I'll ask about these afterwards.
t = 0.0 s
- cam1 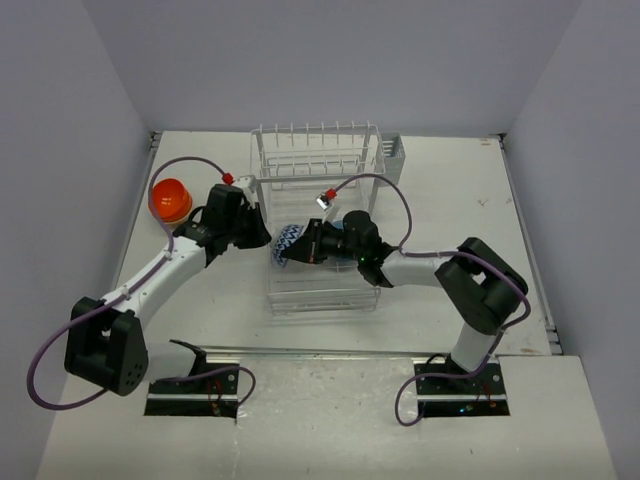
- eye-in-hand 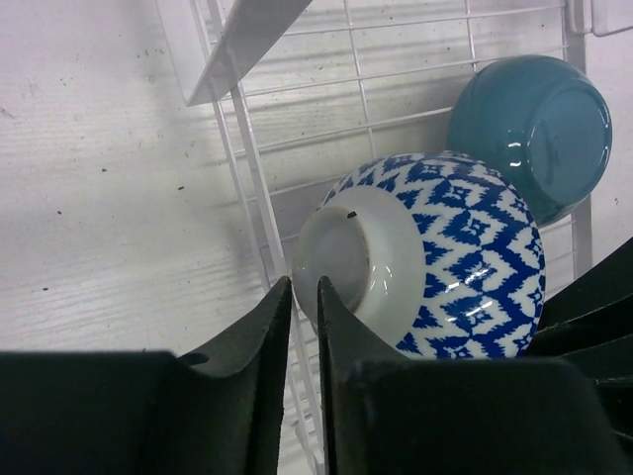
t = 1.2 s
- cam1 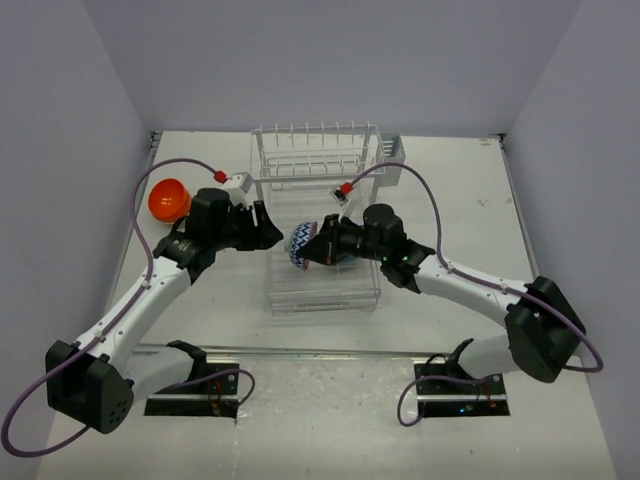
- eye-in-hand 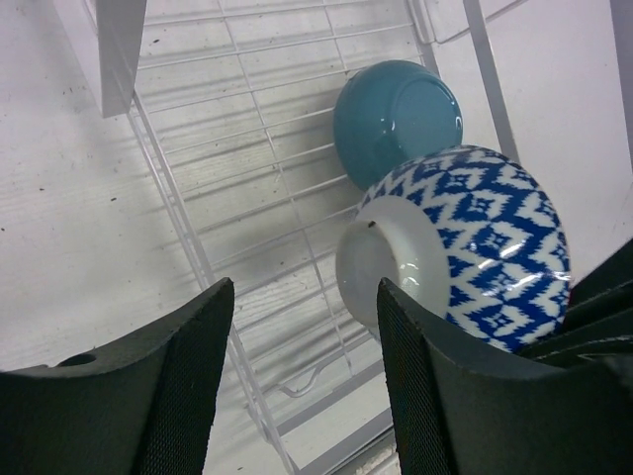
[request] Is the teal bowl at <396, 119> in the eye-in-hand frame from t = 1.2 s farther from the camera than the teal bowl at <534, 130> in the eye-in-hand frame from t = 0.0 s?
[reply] yes
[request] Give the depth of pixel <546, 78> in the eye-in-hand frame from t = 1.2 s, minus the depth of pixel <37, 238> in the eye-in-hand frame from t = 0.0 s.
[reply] 0.296 metres
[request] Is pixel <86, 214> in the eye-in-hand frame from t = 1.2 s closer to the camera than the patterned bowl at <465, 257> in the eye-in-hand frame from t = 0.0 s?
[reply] no
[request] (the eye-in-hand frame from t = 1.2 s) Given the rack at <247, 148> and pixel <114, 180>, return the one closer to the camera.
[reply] pixel <114, 180>
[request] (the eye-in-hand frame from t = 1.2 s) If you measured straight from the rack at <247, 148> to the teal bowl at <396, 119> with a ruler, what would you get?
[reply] 0.120 metres
